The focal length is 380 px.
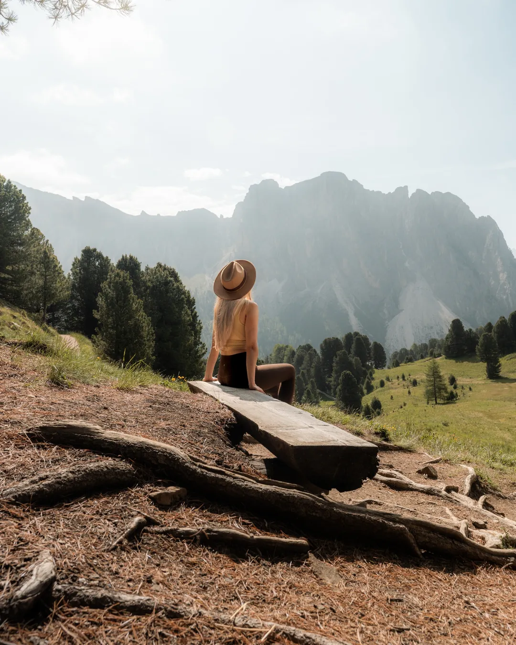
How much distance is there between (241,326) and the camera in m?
6.13

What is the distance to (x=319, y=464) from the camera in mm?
3412

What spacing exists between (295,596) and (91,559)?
120 centimetres

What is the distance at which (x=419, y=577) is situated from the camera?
2848 mm

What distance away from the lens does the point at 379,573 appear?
9.09ft

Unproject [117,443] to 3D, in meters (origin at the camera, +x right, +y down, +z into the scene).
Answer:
(-1.18, 1.01, 3.15)

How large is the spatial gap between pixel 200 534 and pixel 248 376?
11.7ft

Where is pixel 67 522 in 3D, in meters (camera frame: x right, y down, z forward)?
(-1.16, 1.23, 2.29)

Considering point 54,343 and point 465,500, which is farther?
point 54,343

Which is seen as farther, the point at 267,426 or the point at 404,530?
the point at 267,426

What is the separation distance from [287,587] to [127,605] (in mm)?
1023

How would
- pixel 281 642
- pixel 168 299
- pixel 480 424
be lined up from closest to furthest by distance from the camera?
1. pixel 281 642
2. pixel 168 299
3. pixel 480 424

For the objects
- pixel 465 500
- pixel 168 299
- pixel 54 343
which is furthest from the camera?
pixel 168 299

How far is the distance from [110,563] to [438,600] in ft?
7.15

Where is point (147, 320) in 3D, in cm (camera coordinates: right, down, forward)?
(-777, -12, 2648)

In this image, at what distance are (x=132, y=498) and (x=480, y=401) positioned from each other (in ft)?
250

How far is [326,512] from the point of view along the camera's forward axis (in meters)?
3.11

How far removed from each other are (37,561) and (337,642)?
5.01 ft

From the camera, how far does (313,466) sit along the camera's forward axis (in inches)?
134

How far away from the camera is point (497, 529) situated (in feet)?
16.2

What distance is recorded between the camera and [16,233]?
31.3m

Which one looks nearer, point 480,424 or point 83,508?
point 83,508

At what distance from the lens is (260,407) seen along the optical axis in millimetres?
4777
